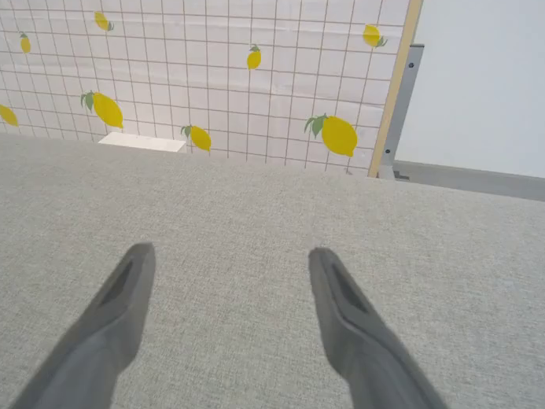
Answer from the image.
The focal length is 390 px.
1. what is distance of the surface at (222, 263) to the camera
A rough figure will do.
28cm
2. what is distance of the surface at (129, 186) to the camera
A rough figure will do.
36cm
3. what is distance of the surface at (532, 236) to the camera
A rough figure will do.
35cm
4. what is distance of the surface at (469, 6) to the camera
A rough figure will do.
91cm
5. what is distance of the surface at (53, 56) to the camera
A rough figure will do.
92cm
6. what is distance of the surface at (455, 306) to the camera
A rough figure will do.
27cm
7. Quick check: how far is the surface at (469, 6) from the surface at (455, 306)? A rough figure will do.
86cm
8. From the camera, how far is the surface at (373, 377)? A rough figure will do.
7cm
